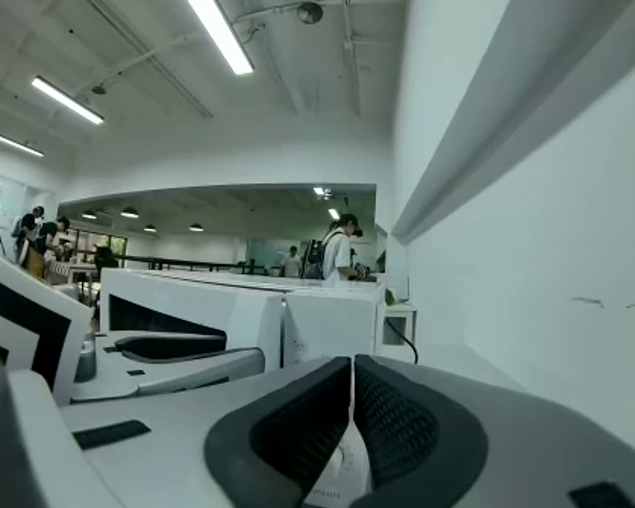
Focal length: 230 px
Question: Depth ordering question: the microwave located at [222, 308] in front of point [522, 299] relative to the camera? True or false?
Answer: True.

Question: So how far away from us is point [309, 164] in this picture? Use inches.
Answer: 112.1 inches.

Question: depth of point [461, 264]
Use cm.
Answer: 85.8 centimetres.

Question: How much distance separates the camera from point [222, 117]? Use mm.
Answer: 3236 millimetres.

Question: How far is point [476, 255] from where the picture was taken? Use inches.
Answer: 28.3 inches.

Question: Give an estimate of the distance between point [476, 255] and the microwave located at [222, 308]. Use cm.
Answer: 84.4 centimetres.

